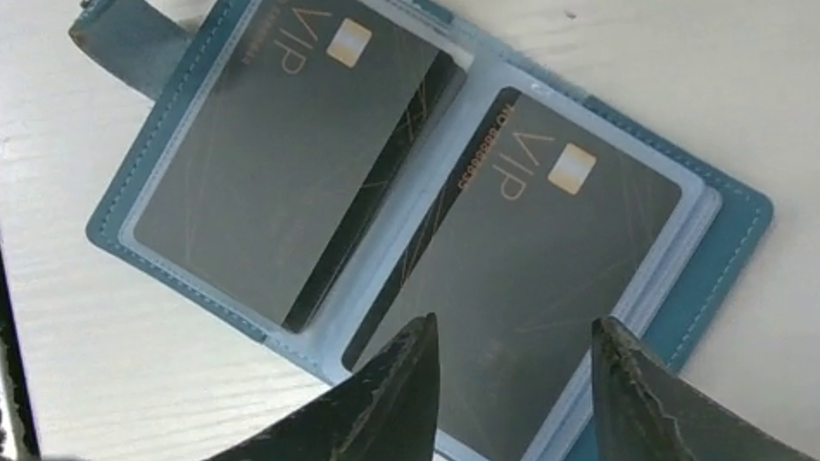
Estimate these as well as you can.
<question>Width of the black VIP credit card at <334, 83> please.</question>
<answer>Roughly 55 millimeters.</answer>
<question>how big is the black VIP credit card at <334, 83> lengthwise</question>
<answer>around 85 millimeters</answer>
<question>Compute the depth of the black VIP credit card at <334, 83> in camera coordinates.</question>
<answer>It's about 199 millimeters away.</answer>
